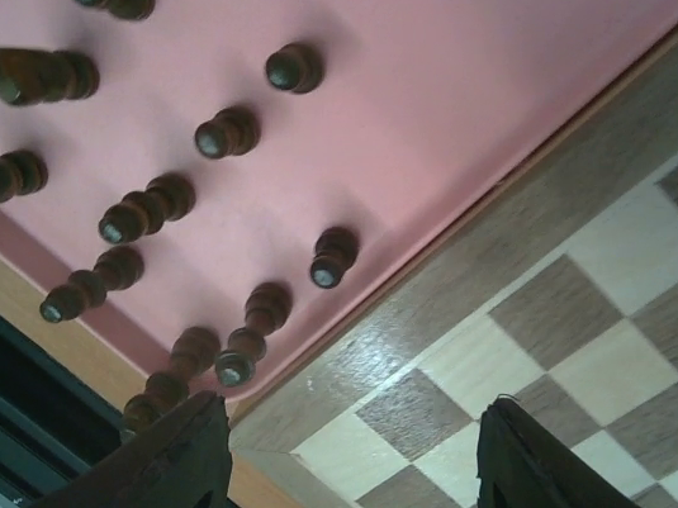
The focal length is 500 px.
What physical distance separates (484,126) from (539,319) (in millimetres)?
65

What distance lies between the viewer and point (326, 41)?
15.6cm

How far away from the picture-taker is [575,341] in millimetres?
158

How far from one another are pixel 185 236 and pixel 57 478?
6.38 inches

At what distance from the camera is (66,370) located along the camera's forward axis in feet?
0.794

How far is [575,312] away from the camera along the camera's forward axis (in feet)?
0.505

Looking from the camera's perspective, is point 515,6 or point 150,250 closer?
point 515,6

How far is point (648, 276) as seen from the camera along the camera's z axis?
146 mm

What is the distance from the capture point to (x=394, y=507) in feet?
0.642

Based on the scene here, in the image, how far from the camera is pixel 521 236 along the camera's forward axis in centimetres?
14.8

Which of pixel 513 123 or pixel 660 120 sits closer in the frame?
pixel 660 120

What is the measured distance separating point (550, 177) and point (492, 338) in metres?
0.055

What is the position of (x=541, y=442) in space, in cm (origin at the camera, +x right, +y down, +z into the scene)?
(2.9, 2.7, 7.0)

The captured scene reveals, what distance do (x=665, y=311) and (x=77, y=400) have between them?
25.7 centimetres

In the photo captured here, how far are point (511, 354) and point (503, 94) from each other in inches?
3.31

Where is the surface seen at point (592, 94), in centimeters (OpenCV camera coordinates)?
(7.4, -4.6, 14.1)

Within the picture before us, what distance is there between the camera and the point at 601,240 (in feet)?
0.474

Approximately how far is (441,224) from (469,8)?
0.217 ft

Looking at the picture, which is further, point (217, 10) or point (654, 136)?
point (217, 10)

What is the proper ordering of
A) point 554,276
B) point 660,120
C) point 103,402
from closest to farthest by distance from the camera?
point 660,120 < point 554,276 < point 103,402

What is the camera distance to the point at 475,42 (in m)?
0.149

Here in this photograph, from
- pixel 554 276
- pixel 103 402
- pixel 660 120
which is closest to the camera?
pixel 660 120

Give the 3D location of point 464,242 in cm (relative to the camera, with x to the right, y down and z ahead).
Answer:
(3.9, -0.4, 15.2)
